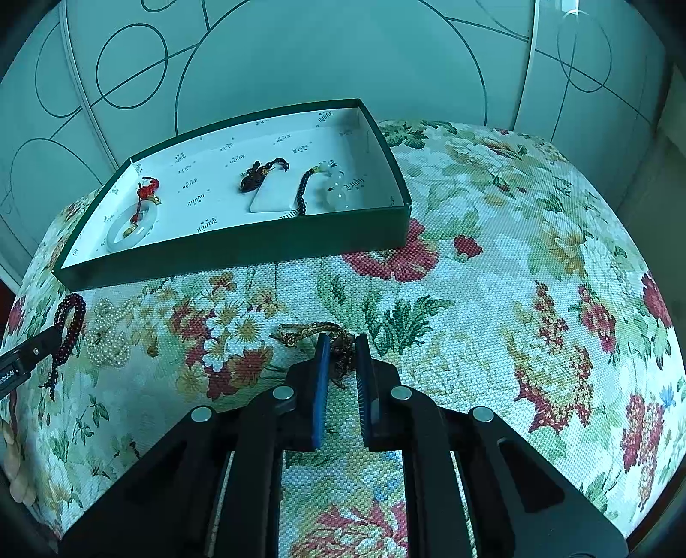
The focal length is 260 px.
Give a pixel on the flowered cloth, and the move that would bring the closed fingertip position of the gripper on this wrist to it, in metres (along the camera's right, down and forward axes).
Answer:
[493,301], offset (0.089, -0.022, 0.010)

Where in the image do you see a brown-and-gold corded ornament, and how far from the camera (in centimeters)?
[342, 347], 12.7 centimeters

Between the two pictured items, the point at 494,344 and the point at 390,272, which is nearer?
the point at 494,344

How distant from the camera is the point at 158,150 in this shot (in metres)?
0.26

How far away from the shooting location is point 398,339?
0.431 ft

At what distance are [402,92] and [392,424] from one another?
15.21 inches

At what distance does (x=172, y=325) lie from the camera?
142 mm

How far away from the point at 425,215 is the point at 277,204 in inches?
4.39

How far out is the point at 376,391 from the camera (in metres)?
0.08

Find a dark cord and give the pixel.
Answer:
[302, 193]

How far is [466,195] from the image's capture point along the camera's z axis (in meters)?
0.20

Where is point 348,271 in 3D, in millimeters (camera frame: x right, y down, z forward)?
(3, -3, 158)

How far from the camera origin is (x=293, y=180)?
21.0 cm

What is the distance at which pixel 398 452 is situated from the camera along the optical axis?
9.8 centimetres

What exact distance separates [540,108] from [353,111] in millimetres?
359

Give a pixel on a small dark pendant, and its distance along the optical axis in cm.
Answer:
(257, 178), 21.2 cm

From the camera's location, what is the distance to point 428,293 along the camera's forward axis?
0.15m

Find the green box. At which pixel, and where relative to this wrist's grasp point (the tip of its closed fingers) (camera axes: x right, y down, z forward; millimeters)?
[240, 253], offset (-65, -51, 26)

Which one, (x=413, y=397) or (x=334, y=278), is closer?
(x=413, y=397)

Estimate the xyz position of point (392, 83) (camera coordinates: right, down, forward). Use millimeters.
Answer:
(67, -266, 289)

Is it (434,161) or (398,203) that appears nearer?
(398,203)

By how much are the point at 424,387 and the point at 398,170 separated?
0.13 m
